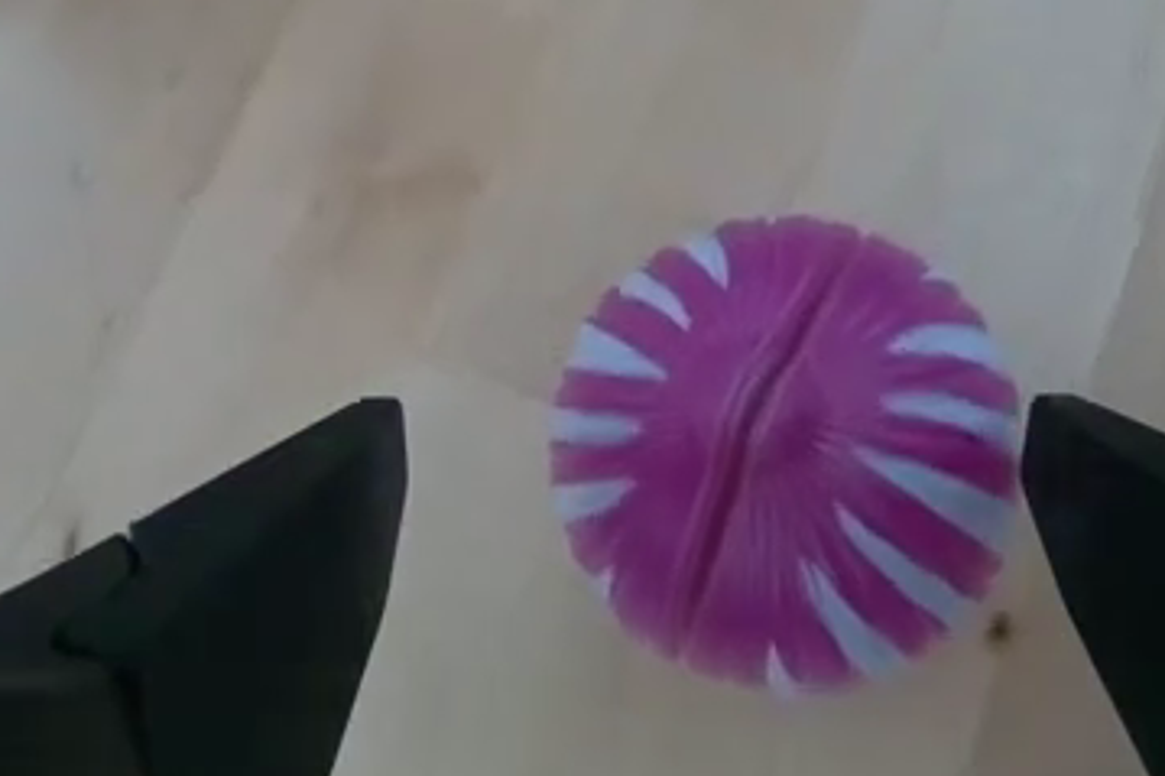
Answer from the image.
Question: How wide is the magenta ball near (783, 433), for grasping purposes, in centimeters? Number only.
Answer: 5

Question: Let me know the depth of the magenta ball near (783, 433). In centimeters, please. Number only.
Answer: 11

